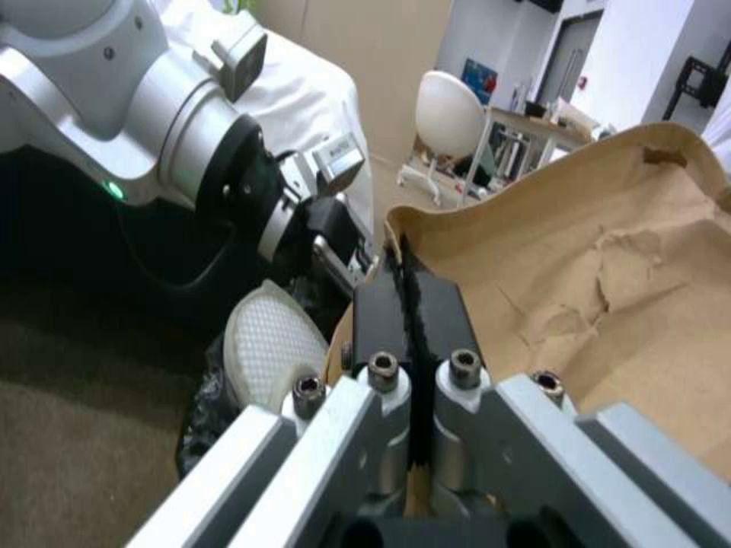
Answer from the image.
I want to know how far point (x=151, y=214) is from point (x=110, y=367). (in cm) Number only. 33
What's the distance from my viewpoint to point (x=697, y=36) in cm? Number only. 306
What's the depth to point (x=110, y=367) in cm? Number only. 72
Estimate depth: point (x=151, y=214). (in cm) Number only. 54
